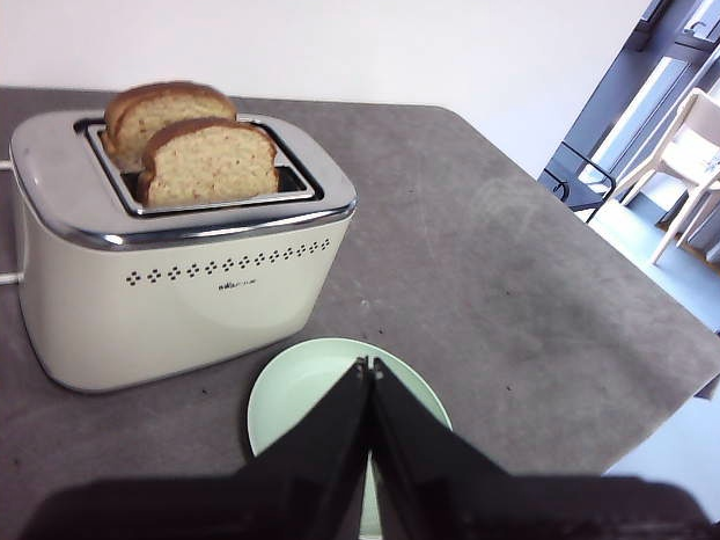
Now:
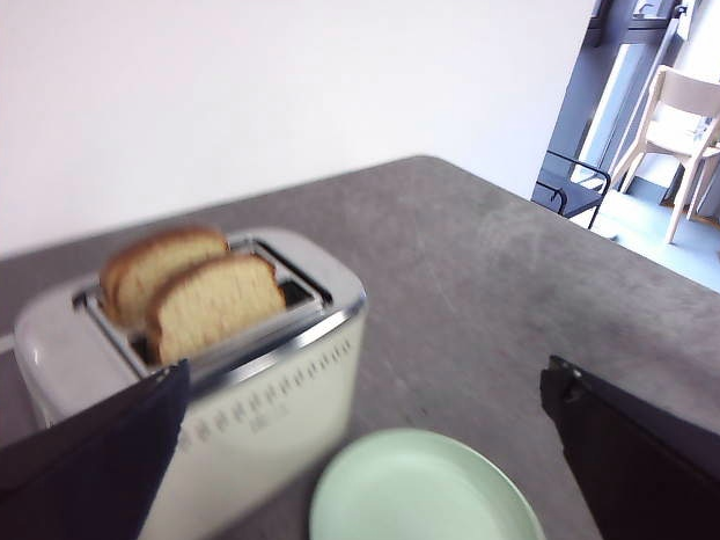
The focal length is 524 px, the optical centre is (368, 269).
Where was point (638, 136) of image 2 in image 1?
[654, 152]
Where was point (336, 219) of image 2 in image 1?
[342, 143]
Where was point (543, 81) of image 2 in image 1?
[579, 68]
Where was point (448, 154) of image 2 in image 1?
[467, 114]
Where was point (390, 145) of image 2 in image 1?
[414, 88]
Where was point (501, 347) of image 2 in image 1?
[468, 297]
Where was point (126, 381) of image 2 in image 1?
[113, 206]
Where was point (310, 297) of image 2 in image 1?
[303, 188]
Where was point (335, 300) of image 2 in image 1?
[325, 197]
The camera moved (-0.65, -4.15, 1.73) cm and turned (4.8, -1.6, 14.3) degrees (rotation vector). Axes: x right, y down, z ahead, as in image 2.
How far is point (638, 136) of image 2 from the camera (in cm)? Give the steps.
In image 1: (654, 152)
Lens distortion: small
Without the rotation = (654, 152) rotated by (-4.8, 1.6, -14.3) degrees = (635, 128)
Disparity in y = 128 - 136 = -8 px, too small to triangulate
Depth by eye ≈ 308.7 cm
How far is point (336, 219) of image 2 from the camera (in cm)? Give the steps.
In image 1: (342, 143)
Lens distortion: small
Without the rotation = (342, 143) rotated by (-4.8, 1.6, -14.3) degrees = (332, 197)
Disparity in y = 197 - 219 = -22 px
Pixels from centre = 197 - 269 = -72 px
Depth = (focal length * move down - pixels from centre * move ahead) / disparity = (524 * (-4.15) - (-72) * 1.73) / (-22) = (-2174.6 - (-124.56)) / (-22) = -2050.04 / (-22) = 93.2 cm
